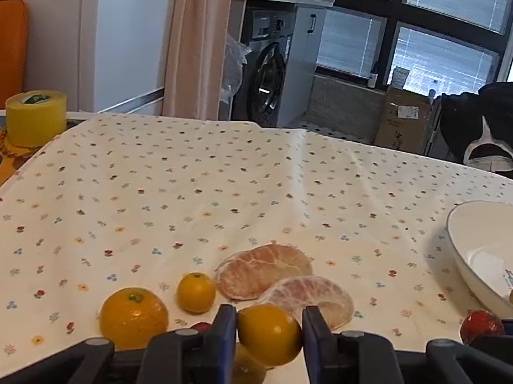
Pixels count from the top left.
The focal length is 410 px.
Do you know how wide the small orange fruit at <194, 296> is?

The small orange fruit at <194, 296>: about 2.5 centimetres.

From where this photo was taken, how far away is the small orange fruit at <194, 296>?

Maybe 25.2 centimetres.

